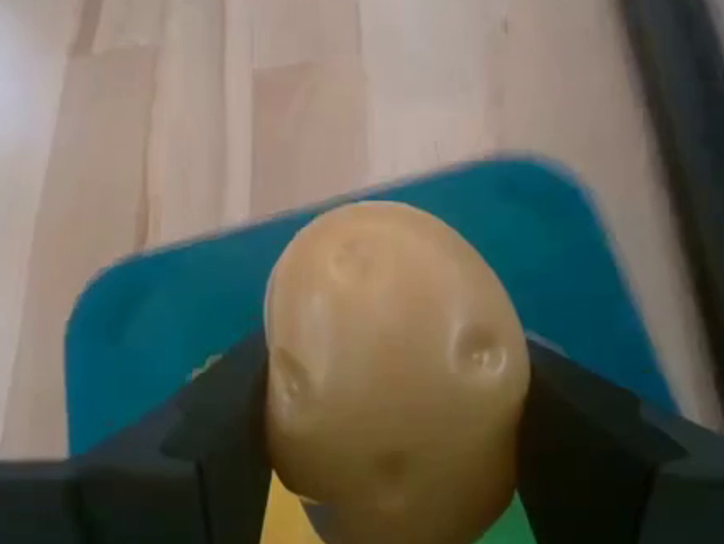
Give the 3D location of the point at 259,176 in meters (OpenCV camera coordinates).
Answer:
(-0.040, -0.037, 0.209)

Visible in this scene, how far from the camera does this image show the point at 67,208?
8.54 inches

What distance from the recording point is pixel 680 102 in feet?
0.600

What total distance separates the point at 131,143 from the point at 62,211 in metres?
0.041

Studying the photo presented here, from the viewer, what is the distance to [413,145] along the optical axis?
203 mm

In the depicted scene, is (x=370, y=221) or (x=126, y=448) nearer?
(x=126, y=448)

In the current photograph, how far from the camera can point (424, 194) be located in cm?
13.3

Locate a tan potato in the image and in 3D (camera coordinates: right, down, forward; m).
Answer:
(395, 374), at (0.005, 0.014, 0.076)

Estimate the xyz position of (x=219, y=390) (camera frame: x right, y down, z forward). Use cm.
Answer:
(-2.0, 1.6, 7.4)

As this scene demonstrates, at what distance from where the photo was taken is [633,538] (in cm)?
6.4

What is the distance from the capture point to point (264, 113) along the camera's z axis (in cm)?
21.8

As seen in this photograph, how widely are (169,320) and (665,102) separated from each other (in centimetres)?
17.2

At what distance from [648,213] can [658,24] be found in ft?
0.216

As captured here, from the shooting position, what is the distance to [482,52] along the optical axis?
21.1 cm

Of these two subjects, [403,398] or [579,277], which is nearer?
[403,398]

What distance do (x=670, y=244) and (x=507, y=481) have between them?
0.419ft

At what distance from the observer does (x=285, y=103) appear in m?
0.218

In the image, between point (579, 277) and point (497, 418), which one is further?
point (579, 277)

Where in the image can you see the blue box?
[161, 349]
